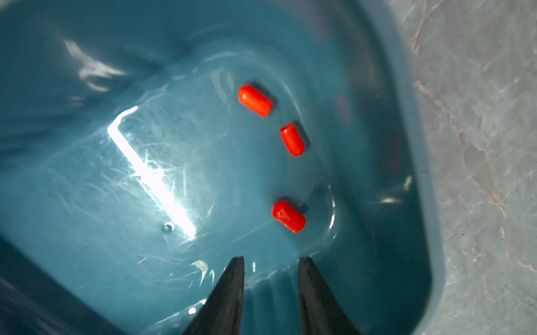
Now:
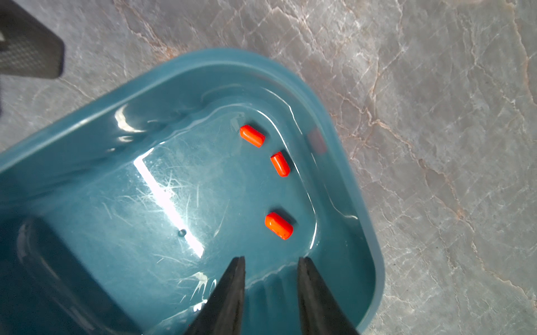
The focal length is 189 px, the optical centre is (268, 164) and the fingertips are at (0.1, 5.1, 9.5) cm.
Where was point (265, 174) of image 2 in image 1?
[272, 153]
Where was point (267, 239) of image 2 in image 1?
[274, 233]
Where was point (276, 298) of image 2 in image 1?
[285, 295]
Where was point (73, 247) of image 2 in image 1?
[25, 249]
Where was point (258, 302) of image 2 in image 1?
[262, 301]
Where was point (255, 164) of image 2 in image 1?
[259, 140]
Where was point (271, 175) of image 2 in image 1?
[280, 154]
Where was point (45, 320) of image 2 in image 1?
out of view
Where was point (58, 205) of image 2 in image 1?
out of view
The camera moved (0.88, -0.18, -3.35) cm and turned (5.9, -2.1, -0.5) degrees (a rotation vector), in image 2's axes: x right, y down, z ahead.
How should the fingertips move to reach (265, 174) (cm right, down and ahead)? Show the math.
Match in image 1: (272, 153)
Lens distortion: small
Corrected for the turn = (272, 153) rotated by (-5.9, 2.1, 0.5) degrees = (279, 173)
Parallax in x = 279 - 265 = 14 px
Pixels from centre = 279 - 268 = 11 px
Depth = (focal length · move right - pixels from centre · move ahead) / parallax = (189 · 0.88 - 11 · (-3.35)) / 14 = (166.32 - (-36.85)) / 14 = 203.17 / 14 = 14.5 cm
Right of the camera = (x - centre x) · depth / focal length = (265 - 268) · 14.5 / 189 = -0.2 cm
Down from the camera = (y - centre y) · depth / focal length = (174 - 164) · 14.5 / 189 = 0.8 cm
From the fingertips = (right, down, depth) - fingertips = (-0.2, 0.8, 14.5) - (0.1, 5.1, 9.5) = (-0.3, -4.3, 5.0) cm
Would closing now pinch that exact spot? no
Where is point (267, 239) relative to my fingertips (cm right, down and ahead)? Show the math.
Match in image 1: (274, 233)
Lens distortion: small
Corrected for the turn = (274, 233) rotated by (-5.9, 2.1, 0.5) degrees = (281, 256)
Parallax in y = 256 - 239 = 17 px
Pixels from centre = 256 - 164 = 92 px
Depth = (focal length · move down - pixels from centre · move ahead) / parallax = (189 · (-0.18) - 92 · (-3.35)) / 17 = (-34.02 - (-308.2)) / 17 = 274.18 / 17 = 16.1 cm
Right of the camera ≈ -0.1 cm
Down from the camera ≈ 6.1 cm
From the fingertips = (right, down, depth) - fingertips = (-0.1, 6.1, 16.1) - (0.1, 5.1, 9.5) = (-0.2, 1.0, 6.6) cm
Would closing now pinch that exact spot? no
